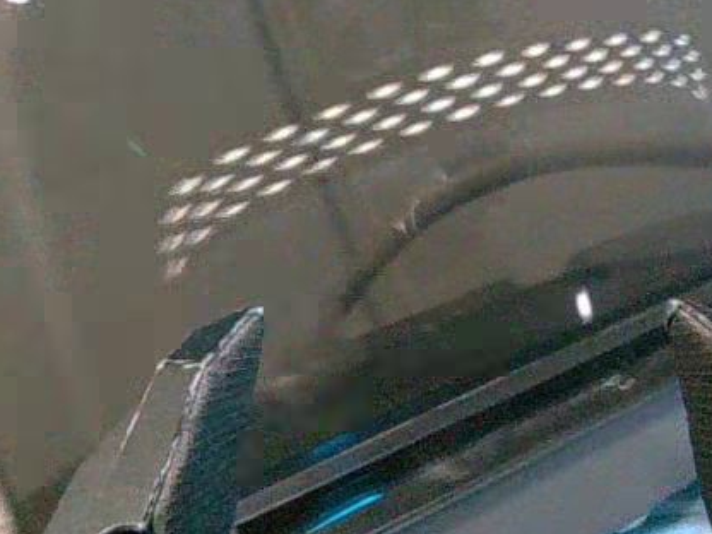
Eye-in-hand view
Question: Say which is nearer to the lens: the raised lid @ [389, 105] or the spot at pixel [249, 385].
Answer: the spot at pixel [249, 385]

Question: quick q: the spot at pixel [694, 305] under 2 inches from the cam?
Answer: no

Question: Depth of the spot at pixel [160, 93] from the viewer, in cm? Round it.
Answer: ~24 centimetres

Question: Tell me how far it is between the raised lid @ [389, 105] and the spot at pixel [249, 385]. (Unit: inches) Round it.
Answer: ~8 inches

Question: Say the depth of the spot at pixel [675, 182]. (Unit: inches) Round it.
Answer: ~13 inches

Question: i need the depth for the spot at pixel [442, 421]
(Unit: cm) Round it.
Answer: ~31 centimetres

